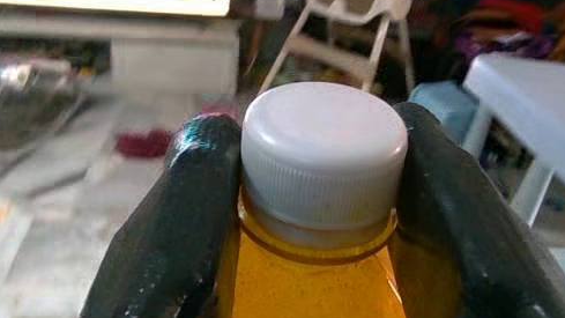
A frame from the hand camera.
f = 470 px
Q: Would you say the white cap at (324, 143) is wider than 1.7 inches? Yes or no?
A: No
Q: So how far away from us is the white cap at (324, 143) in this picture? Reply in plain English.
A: The white cap at (324, 143) has a depth from the camera of 2.8 inches.
